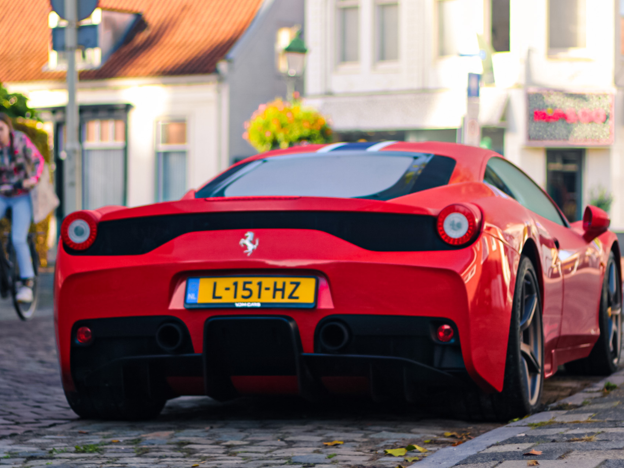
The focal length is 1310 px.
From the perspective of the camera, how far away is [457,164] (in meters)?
6.00

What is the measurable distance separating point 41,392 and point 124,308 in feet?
5.95

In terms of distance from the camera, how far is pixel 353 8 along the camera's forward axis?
3133 cm

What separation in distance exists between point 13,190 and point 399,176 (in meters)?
6.21

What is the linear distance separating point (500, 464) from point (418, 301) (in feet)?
3.39

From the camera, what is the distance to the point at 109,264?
5476mm

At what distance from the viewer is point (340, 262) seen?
518 cm

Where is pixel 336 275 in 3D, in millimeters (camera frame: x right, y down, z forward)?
(97, 165, 5190)

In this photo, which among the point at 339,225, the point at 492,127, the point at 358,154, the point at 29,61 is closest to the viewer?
the point at 339,225

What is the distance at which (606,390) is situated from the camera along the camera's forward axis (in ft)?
21.5

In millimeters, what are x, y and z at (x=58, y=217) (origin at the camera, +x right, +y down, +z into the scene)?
(-6436, -423, 33072)

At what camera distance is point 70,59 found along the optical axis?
17.2 metres

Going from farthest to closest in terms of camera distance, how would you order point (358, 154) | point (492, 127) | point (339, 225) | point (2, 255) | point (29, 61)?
point (29, 61) → point (492, 127) → point (2, 255) → point (358, 154) → point (339, 225)

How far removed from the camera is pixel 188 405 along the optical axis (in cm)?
669

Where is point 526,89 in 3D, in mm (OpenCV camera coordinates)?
(4709, -3182, 28889)

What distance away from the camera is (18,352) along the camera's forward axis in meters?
9.02

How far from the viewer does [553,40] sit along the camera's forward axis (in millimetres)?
29219

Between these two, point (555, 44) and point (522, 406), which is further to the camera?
point (555, 44)

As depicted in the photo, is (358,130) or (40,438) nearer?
(40,438)

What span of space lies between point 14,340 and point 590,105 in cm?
2089

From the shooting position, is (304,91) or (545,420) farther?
(304,91)

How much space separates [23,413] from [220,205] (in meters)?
1.70

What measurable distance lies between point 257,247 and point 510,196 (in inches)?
62.7
